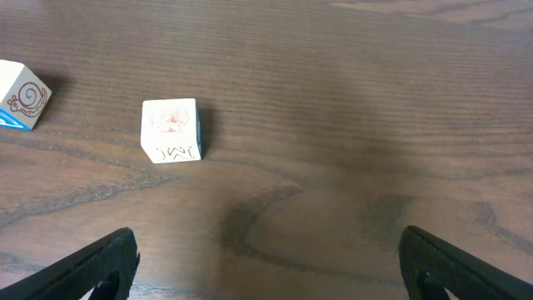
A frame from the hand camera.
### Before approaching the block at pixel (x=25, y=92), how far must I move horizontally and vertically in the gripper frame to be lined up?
5.6in left, 1.4in up

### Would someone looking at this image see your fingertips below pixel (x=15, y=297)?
no

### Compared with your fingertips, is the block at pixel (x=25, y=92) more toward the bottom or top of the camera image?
top

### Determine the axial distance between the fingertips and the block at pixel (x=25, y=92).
3.4in

